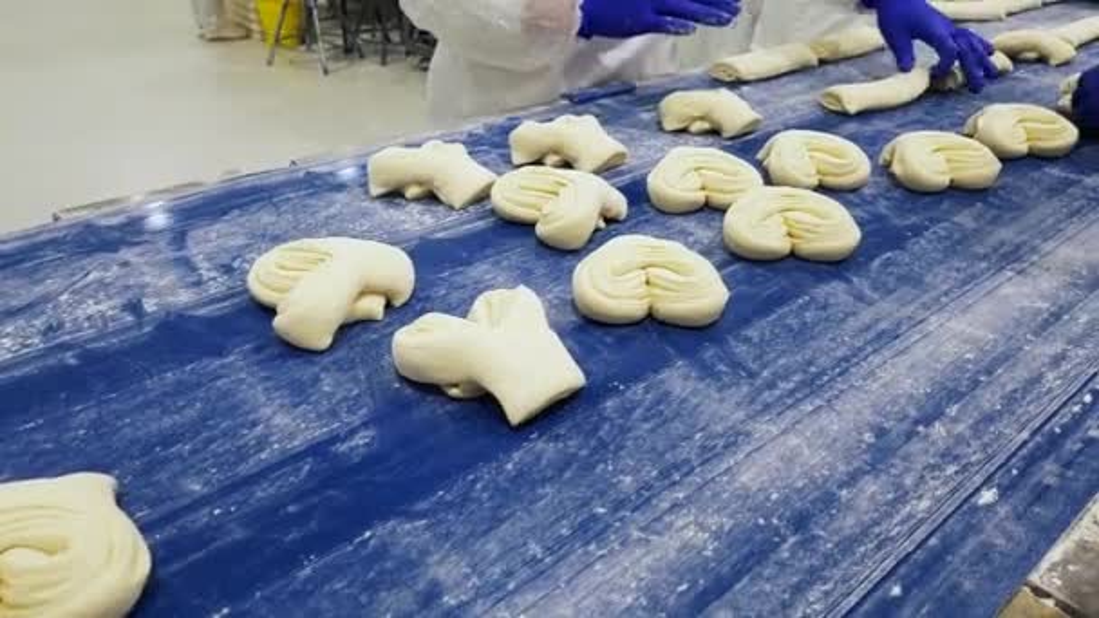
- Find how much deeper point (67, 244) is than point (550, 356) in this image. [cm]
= 15.9
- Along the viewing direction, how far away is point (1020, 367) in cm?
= 84.5
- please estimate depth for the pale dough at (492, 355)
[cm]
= 78.0
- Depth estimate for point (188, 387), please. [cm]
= 79.6
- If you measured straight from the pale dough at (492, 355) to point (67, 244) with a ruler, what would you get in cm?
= 43.7
